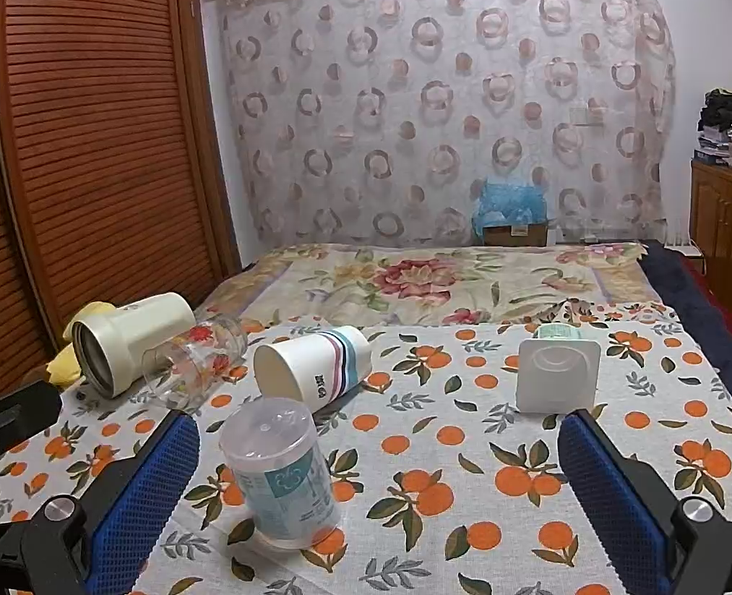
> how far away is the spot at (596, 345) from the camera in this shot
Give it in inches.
~11.7 inches
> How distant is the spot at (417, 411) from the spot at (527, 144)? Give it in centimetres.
~196.2 centimetres
